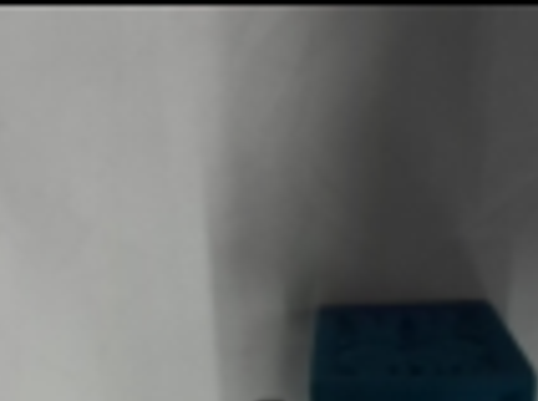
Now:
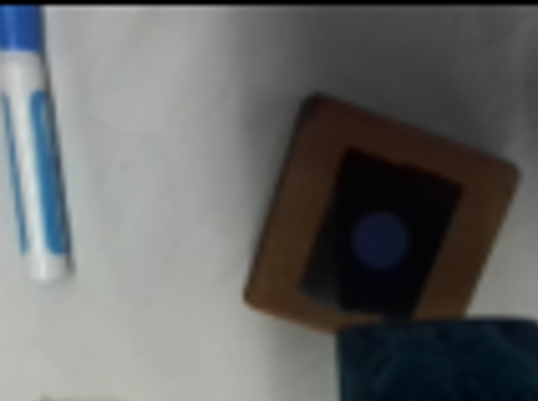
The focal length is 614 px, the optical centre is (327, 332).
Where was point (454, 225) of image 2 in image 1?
out of view
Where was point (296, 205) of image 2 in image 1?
out of view
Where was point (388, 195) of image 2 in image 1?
out of view
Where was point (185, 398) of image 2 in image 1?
out of view
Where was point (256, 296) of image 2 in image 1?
out of view
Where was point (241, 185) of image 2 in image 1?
out of view
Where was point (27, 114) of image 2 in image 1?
out of view
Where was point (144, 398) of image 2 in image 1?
out of view
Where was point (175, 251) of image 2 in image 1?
out of view
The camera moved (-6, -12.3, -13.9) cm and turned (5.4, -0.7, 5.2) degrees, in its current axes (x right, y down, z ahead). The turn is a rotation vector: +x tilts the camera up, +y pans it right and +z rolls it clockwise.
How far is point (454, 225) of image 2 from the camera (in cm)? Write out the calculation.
In image 1: out of view, so can't triangulate
Depth by eye ≈ 24.0 cm
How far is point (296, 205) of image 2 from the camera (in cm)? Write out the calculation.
In image 1: out of view, so can't triangulate
Depth by eye ≈ 23.9 cm
